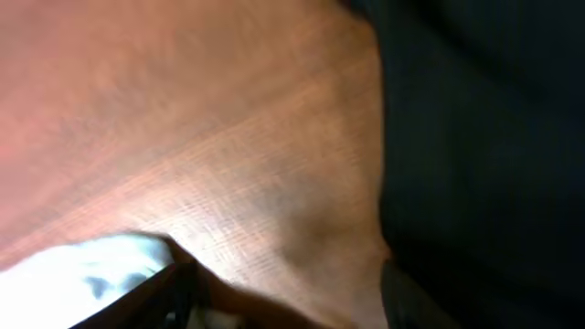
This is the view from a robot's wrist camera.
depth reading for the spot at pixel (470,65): 87 mm.
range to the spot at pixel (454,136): 89 mm.
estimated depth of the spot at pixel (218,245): 127 mm.
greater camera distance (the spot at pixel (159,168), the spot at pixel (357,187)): The spot at pixel (159,168).
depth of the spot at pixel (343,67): 111 mm.
